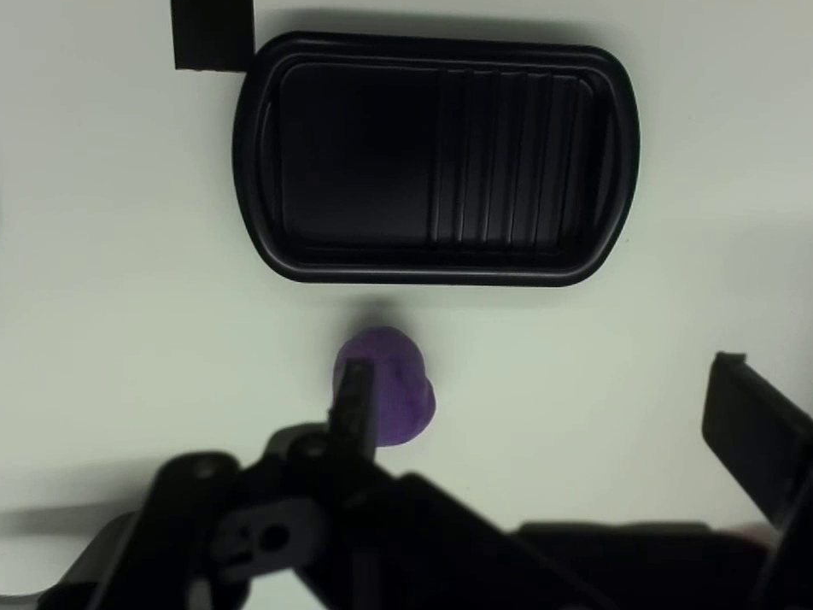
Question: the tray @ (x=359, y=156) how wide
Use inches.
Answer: 6.0

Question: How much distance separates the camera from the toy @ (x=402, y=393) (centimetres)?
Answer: 40.0

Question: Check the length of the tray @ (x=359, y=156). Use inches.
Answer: 10.0

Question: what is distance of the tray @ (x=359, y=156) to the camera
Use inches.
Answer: 16.2

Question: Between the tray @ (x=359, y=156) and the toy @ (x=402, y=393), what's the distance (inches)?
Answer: 6.2

